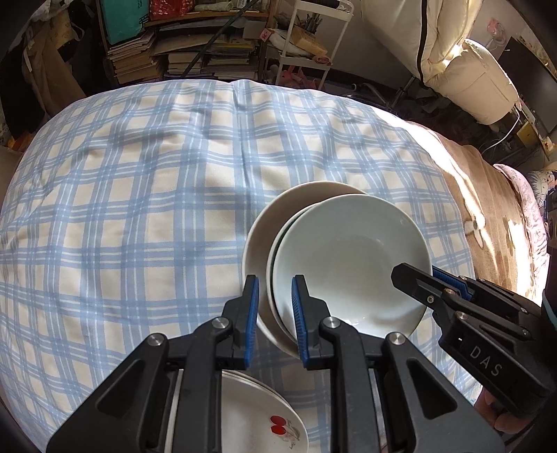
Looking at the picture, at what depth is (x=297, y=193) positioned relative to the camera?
0.14 metres

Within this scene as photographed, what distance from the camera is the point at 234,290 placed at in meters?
0.17

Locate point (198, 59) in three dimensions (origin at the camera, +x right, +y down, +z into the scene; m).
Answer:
(-0.316, -0.691, 0.646)

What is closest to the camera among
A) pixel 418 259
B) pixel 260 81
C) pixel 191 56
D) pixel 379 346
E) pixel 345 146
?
pixel 379 346

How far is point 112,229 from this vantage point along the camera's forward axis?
0.17m

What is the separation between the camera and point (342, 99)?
325mm

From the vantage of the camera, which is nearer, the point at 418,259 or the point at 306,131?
the point at 418,259

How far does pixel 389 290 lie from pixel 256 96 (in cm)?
29.4

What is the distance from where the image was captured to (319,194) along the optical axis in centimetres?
15.0

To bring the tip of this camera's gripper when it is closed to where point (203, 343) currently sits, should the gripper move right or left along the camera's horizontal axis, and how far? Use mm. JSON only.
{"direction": "left", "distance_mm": 25}

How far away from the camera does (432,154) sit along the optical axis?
31.5cm

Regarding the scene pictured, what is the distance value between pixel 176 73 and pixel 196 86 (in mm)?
663

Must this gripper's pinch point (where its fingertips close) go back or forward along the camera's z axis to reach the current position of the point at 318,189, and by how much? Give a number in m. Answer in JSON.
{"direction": "forward", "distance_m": 0.019}

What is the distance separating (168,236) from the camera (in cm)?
17.3

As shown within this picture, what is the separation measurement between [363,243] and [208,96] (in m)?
0.27

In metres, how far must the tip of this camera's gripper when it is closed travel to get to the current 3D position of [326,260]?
0.04

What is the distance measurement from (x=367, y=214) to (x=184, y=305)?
157 millimetres

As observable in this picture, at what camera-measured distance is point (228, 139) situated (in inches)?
9.16

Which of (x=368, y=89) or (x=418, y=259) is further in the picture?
(x=368, y=89)

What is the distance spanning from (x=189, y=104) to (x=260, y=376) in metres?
0.33

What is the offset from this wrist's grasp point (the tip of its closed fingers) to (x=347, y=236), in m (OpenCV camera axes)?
(0.047, -0.028, 0.003)

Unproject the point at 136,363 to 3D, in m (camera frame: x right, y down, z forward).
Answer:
(-0.046, 0.045, 0.049)

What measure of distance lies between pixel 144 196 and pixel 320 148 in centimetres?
20.5

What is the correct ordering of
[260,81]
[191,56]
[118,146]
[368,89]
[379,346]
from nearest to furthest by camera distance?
[379,346], [118,146], [191,56], [260,81], [368,89]

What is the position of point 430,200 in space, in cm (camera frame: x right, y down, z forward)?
(22.7, -3.9, 25.3)

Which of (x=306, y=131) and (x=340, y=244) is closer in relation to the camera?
(x=340, y=244)

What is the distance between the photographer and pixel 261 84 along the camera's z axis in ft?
0.95
